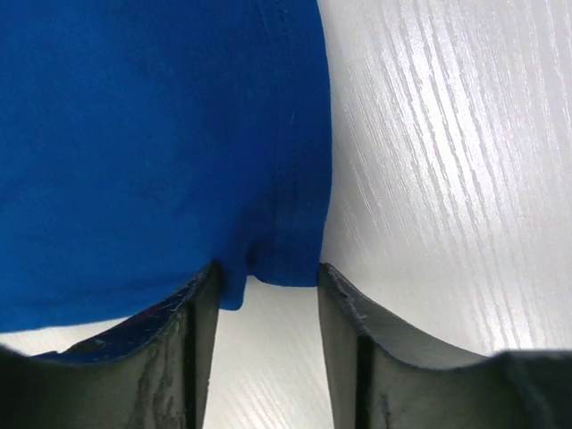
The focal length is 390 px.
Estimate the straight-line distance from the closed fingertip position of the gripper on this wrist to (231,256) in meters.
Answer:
0.01

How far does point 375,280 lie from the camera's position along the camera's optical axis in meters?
0.15

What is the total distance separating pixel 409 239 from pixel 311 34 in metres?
0.08

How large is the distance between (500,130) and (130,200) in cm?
13.3

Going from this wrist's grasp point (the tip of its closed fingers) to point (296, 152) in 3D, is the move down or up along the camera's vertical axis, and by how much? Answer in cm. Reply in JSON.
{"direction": "up", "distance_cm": 4.3}

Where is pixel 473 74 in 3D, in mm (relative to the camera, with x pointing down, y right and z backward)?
(-44, 59, -121)

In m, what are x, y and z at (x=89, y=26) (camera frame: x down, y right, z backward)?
(-0.062, -0.065, -0.125)

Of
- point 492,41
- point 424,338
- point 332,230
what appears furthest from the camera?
point 332,230

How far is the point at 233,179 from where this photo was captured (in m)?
0.14

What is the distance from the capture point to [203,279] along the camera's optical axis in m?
0.12

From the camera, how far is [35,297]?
6.65 inches

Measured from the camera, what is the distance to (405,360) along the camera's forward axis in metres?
0.06

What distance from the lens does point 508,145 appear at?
0.13 m

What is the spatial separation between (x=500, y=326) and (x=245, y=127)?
0.12 meters

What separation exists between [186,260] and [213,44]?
8.0cm

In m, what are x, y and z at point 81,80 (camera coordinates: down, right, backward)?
(-0.046, -0.071, -0.132)

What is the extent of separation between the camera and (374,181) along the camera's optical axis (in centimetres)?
13.7

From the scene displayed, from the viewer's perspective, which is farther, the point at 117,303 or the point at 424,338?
the point at 117,303

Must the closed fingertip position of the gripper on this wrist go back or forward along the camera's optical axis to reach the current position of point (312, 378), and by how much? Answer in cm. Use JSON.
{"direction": "forward", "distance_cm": 2.4}

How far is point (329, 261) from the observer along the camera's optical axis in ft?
0.49

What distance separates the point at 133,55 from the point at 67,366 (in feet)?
0.38

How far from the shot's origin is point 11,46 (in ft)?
0.43

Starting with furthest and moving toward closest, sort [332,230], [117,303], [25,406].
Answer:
1. [117,303]
2. [332,230]
3. [25,406]

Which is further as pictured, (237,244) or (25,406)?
(237,244)

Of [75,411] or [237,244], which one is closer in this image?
[75,411]

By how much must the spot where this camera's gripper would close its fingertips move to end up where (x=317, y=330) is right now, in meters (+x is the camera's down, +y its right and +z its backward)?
(0.027, 0.020, -0.014)

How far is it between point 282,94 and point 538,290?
0.12 metres
